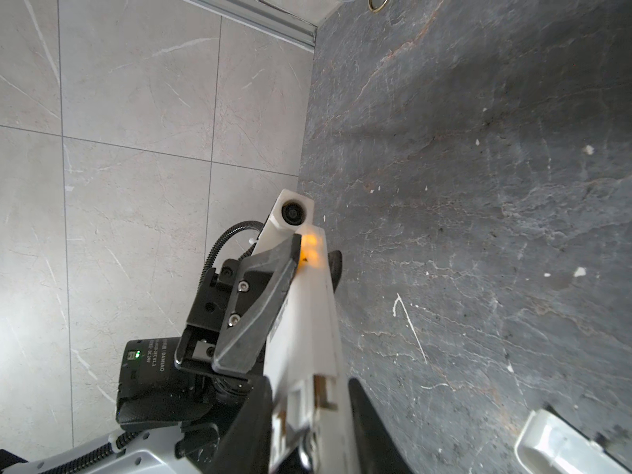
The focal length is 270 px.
camera depth of the surface at (263, 21) = 545 mm
camera depth of the surface at (129, 152) = 510 mm
camera depth of the surface at (498, 202) = 209 mm
camera depth of the surface at (563, 380) = 170 mm
camera depth of the surface at (618, 376) = 150 mm
